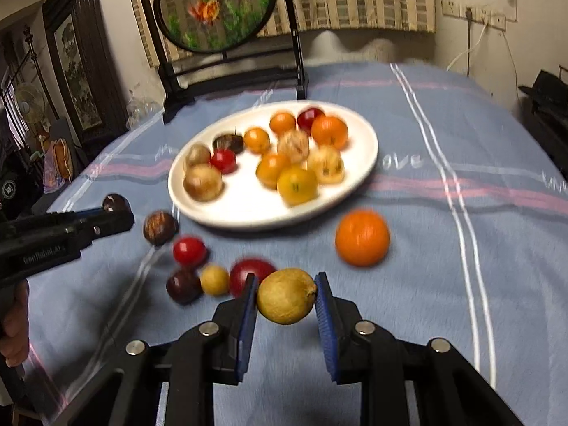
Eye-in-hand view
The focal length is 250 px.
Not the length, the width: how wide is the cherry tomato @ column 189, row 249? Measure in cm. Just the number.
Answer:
3.1
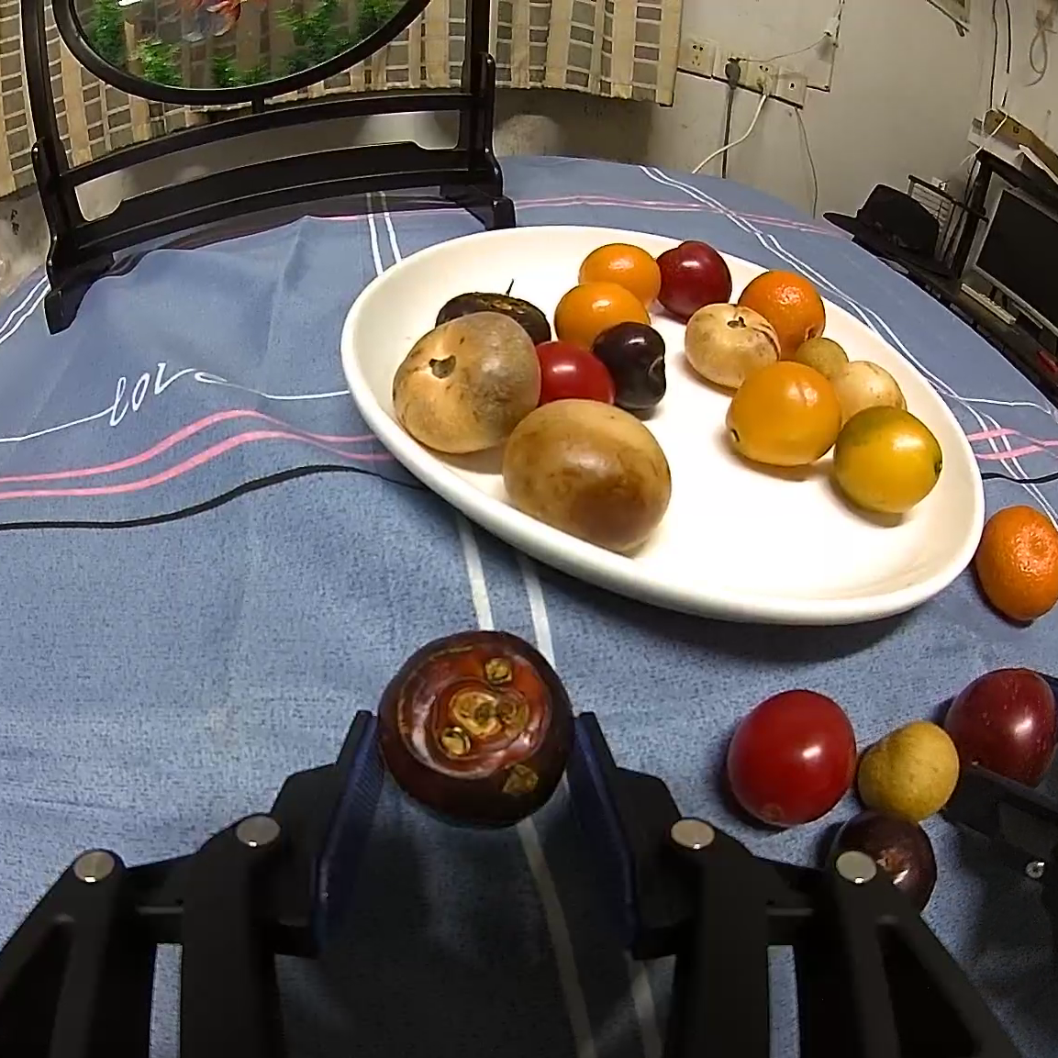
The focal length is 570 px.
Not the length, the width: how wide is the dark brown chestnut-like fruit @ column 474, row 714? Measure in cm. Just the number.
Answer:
3.9
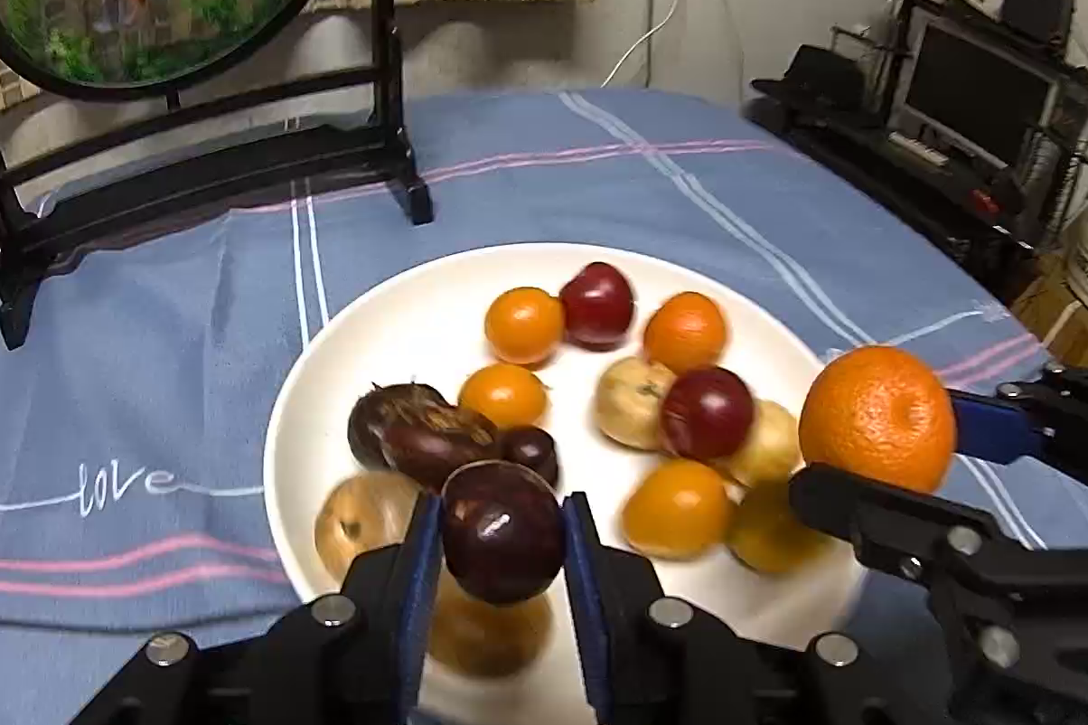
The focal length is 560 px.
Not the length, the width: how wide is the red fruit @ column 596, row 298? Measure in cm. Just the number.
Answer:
3.5
